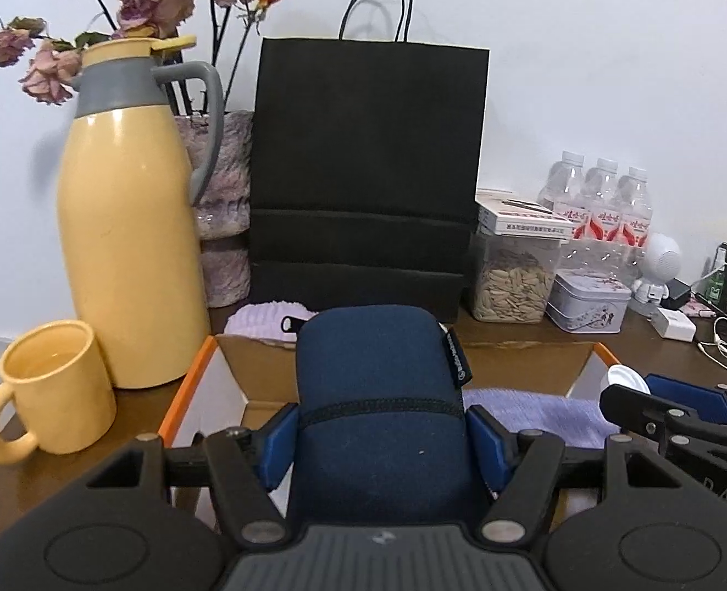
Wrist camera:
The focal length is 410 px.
> What distance is the tin at (588, 300) from the camera at? Roughly is fine.
47 centimetres
> Please tell me the depth of the black paper bag at (364, 177) as seen from the camera. Roughly is fine.
44 centimetres
> Depth to the yellow mug at (54, 394), please. Roughly is fine.
24 centimetres
> I want to know how far the yellow thermos at (128, 215) is from the camera. Roughly is fine.
29 centimetres
> Tell me the distance from the viewpoint to the seed jar at (514, 286). Roughly is fine.
48 centimetres
> Find the distance between pixel (502, 406) and the camera. Roughly is fine.
24 centimetres
> Depth check: which is nearer the camera, pixel (149, 585) or the dark blue zip pouch at (379, 402)?
Pixel (149, 585)
> Are the camera and the open cardboard box at (202, 386) separated by more than 55 centimetres?
No
